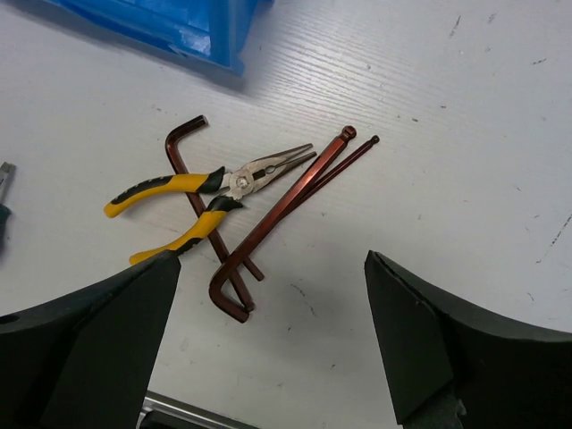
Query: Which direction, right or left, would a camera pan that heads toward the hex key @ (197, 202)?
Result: Left
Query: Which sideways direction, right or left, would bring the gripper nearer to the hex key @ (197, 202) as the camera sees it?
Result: Left
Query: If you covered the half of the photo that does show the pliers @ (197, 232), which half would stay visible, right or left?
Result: Right
